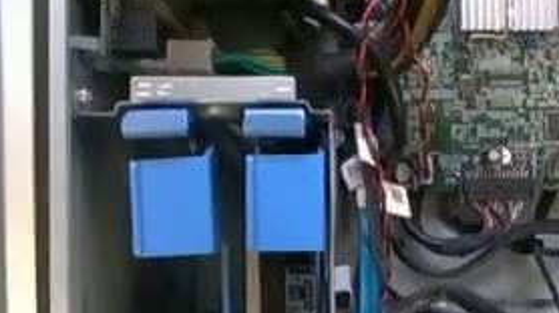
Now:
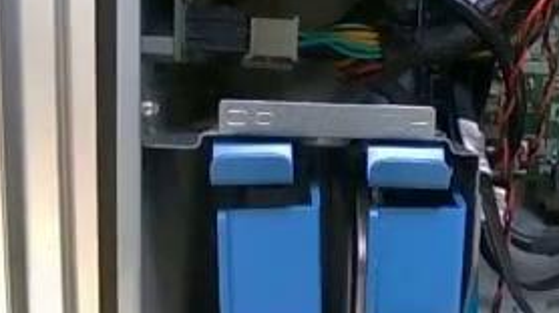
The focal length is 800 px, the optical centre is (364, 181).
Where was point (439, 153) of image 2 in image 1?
[300, 112]
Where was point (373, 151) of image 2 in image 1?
[248, 112]
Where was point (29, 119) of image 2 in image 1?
[7, 155]
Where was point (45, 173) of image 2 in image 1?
[20, 201]
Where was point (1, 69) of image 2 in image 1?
out of view
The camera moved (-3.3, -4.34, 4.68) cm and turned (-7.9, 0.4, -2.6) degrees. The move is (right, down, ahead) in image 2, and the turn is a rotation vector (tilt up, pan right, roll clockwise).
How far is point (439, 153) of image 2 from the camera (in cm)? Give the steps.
Same point in image 1: (300, 112)
Lens distortion: small
Without the rotation = (300, 112) rotated by (7.9, -0.4, 2.6) degrees = (299, -4)
Parallax in y = -4 - 153 = -157 px
Pixels from centre = -4 - 181 = -185 px
Depth = (focal length · move down - pixels from centre · move ahead) / parallax = (800 · (-4.34) - (-185) · 4.68) / (-157) = (-3472 - (-865.8)) / (-157) = -2606.2 / (-157) = 16.6 cm
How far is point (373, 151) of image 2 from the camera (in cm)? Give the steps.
Same point in image 1: (248, 112)
Lens distortion: small
Without the rotation = (248, 112) rotated by (7.9, -0.4, 2.6) degrees = (246, -7)
Parallax in y = -7 - 151 = -158 px
Pixels from centre = -7 - 181 = -188 px
Depth = (focal length · move down - pixels from centre · move ahead) / parallax = (800 · (-4.34) - (-188) · 4.68) / (-158) = (-3472 - (-879.84)) / (-158) = -2592.16 / (-158) = 16.4 cm
